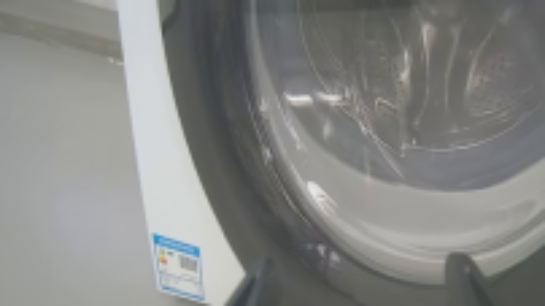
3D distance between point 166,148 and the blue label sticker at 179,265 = 0.176 m
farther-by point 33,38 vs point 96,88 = 0.221 m
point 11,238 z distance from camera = 0.736 m
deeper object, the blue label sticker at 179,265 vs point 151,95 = The blue label sticker at 179,265
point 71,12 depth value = 1.479 m
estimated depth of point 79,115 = 1.090 m
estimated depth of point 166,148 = 0.502 m
